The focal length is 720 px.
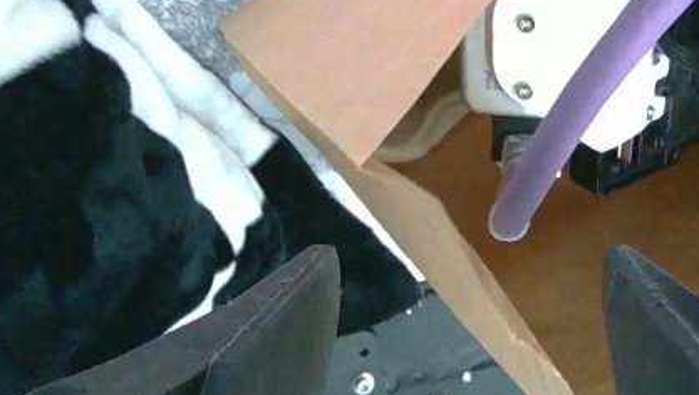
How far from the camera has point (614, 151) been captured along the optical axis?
247mm

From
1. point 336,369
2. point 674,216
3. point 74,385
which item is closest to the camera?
point 74,385

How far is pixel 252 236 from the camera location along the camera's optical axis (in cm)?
42.5

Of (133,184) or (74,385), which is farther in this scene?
(133,184)

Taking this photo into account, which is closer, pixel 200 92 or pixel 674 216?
pixel 674 216

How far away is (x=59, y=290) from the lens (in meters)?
0.318

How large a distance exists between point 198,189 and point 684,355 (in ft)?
1.099

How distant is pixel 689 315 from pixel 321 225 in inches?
14.69

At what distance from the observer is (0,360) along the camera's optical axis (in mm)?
301

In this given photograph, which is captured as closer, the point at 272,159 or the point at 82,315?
the point at 82,315

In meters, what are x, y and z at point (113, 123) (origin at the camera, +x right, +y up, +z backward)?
(-0.104, 0.034, -0.349)

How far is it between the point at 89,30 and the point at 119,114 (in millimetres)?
47

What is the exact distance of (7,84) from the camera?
31.2 centimetres

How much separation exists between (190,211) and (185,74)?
3.86 inches

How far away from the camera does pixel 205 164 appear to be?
40.6 centimetres

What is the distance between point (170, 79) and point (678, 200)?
29.1 centimetres

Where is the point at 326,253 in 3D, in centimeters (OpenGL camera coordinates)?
(-0.4, -1.1, -14.1)

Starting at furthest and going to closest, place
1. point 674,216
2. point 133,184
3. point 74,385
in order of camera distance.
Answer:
point 133,184 > point 674,216 > point 74,385

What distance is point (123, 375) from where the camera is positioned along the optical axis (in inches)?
3.34

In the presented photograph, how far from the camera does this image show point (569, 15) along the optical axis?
0.191 m

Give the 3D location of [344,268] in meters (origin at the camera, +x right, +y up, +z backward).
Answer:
(-0.001, -0.045, -0.467)

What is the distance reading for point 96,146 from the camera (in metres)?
0.339

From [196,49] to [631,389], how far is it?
1.261ft
